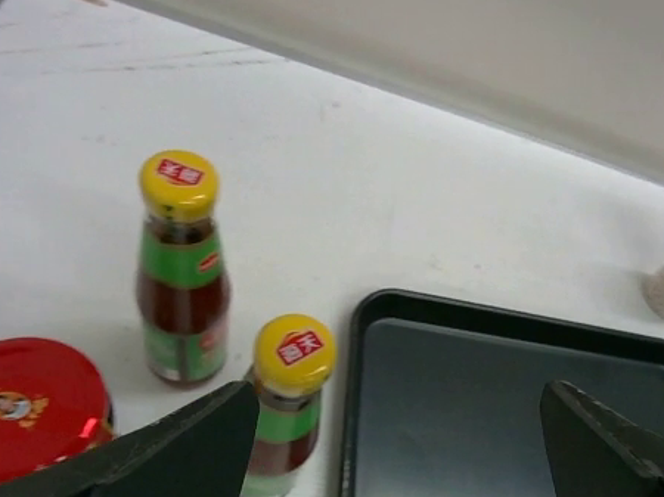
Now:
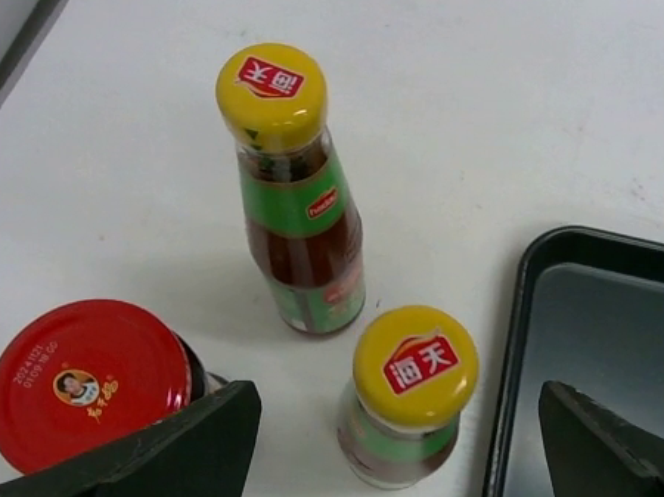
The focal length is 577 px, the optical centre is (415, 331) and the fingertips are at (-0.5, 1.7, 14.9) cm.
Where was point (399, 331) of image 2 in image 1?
[283, 329]
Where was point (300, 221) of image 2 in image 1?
[188, 276]
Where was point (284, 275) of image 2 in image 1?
[166, 324]
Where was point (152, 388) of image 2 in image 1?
[78, 403]
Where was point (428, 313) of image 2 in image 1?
[301, 318]
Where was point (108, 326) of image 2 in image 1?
[36, 357]
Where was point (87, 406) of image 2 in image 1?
[19, 419]
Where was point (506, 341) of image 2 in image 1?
[346, 379]
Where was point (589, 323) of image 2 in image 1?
[409, 362]
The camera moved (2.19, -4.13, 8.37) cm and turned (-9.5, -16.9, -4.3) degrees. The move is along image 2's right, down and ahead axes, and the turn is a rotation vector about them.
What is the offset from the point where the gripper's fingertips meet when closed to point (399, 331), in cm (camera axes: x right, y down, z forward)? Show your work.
Same point in image 1: (283, 329)
Lens distortion: small
With the camera's turn undone = (283, 329) rotated by (9.5, 16.9, 4.3) degrees = (459, 229)
Shift in y = 229 - 331 = -102 px
Pixels from centre = 229 - 331 = -102 px
Depth = (focal length * move down - pixels from centre * move ahead) / shift = (577 * (-4.13) - (-102) * 8.37) / (-102) = (-2383.01 - (-853.74)) / (-102) = -1529.27 / (-102) = 15.0 cm
Right of the camera = (x - centre x) * depth / focal length = (399 - 415) * 15.0 / 577 = -0.4 cm
Down from the camera = (y - centre y) * depth / focal length = (331 - 331) * 15.0 / 577 = 0.0 cm
Offset = (right, down, depth) - fingertips = (-0.4, 0.0, 15.0) - (-0.5, 1.7, 14.9) = (0.1, -1.7, 0.1) cm
Would the fingertips close on that exact spot? maybe
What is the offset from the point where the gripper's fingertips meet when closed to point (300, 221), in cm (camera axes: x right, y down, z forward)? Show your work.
Same point in image 1: (188, 276)
Lens distortion: small
With the camera's turn undone = (188, 276) rotated by (9.5, 16.9, 4.3) degrees = (373, 173)
Shift in x = 373 - 300 = 73 px
Pixels from centre = 373 - 415 = -42 px
Depth = (focal length * move right - pixels from centre * move ahead) / shift = (577 * 2.19 - (-42) * 8.37) / 73 = (1263.63 - (-351.54)) / 73 = 1615.17 / 73 = 22.1 cm
Right of the camera = (x - centre x) * depth / focal length = (300 - 415) * 22.1 / 577 = -4.4 cm
Down from the camera = (y - centre y) * depth / focal length = (221 - 331) * 22.1 / 577 = -4.2 cm
Offset = (right, down, depth) - fingertips = (-4.4, -4.2, 22.1) - (-0.5, 1.7, 14.9) = (-3.9, -5.9, 7.2) cm
Would the fingertips close on that exact spot? no
